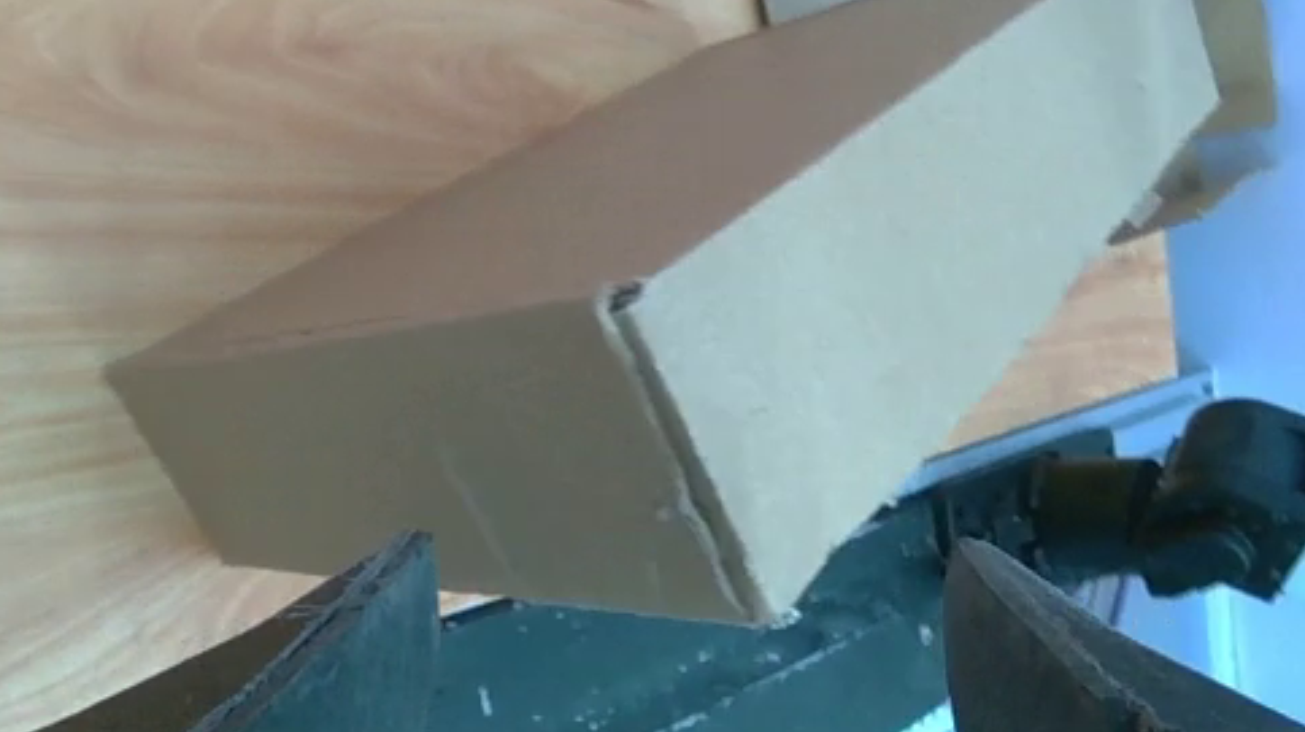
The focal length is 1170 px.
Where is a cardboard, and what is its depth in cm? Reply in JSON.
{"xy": [625, 363], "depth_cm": 17.3}
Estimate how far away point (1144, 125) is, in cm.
30.7
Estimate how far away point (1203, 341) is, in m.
0.87
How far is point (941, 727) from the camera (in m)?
0.56
